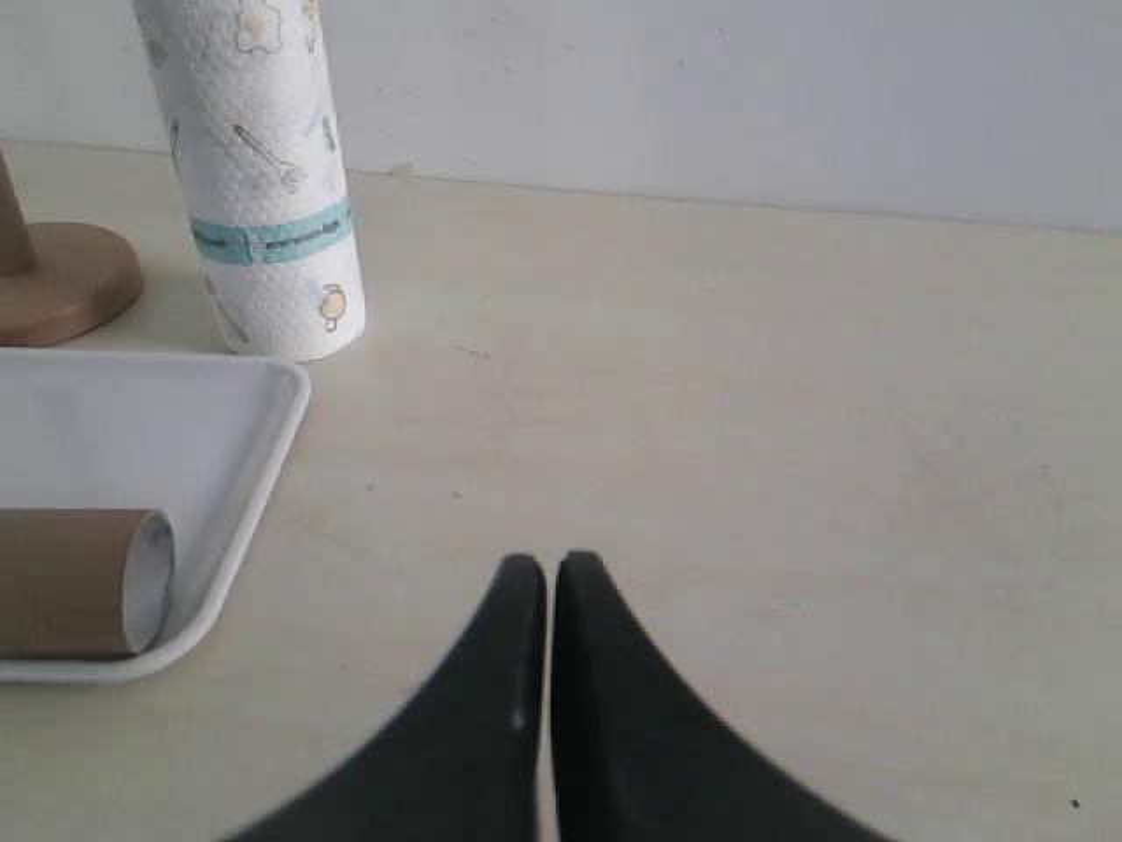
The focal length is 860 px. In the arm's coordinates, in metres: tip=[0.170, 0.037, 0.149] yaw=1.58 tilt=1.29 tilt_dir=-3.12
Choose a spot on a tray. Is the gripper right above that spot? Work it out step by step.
Tray: at (156, 439)
Where the gripper would land: below the picture
Gap right in the picture: about -0.188 m
Gap up in the picture: about 0.237 m
Picture right, in the arm's axes = (cos(yaw), sin(yaw)) = (cos(1.58), sin(1.58)) = (-0.009, 1.000)
Picture up, in the arm's axes = (-sin(yaw), cos(yaw)) = (-1.000, -0.009)
Move = gap right * picture right + gap up * picture up = -0.188 * (-0.009, 1.000) + 0.237 * (-1.000, -0.009) = (-0.235, -0.190) m
Target = tip + move = (0.170, 0.037) + (-0.235, -0.190) = (-0.065, -0.153) m
Distance to move = sqrt((-0.235)^2 + (-0.190)^2) = 0.302 m
Lined up (within 0.02 m)? 0.302 >= 0.02, so no
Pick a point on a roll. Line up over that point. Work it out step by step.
Roll: at (265, 176)
Where the gripper would land: below the picture
Gap right in the picture: about -0.136 m
Gap up in the picture: about 0.308 m
Picture right, in the arm's axes = (cos(yaw), sin(yaw)) = (cos(1.58), sin(1.58)) = (-0.009, 1.000)
Picture up, in the arm's axes = (-sin(yaw), cos(yaw)) = (-1.000, -0.009)
Move = gap right * picture right + gap up * picture up = -0.136 * (-0.009, 1.000) + 0.308 * (-1.000, -0.009) = (-0.307, -0.139) m
Target = tip + move = (0.170, 0.037) + (-0.307, -0.139) = (-0.137, -0.102) m
Distance to move = sqrt((-0.307)^2 + (-0.139)^2) = 0.337 m
Already lined up (within 0.02 m)? 0.337 >= 0.02, so no
